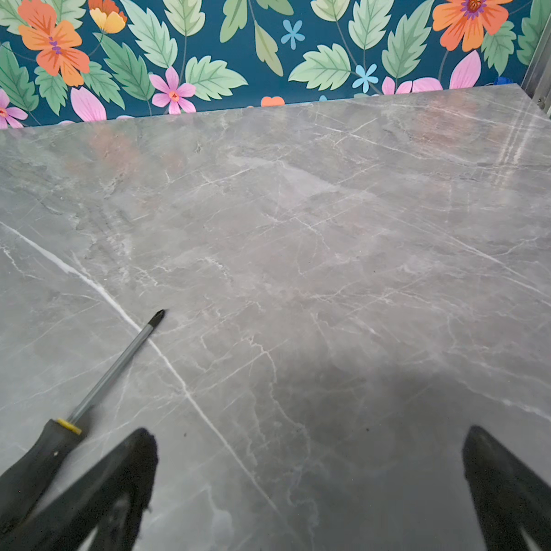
[INFO] left or right from the fingertips to the thin metal shaft: left
[INFO] left or right from the fingertips to the screwdriver: left
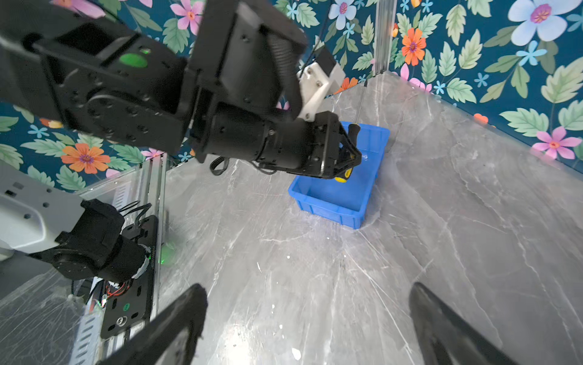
[INFO] left or right from the fingertips to the blue bin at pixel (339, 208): right
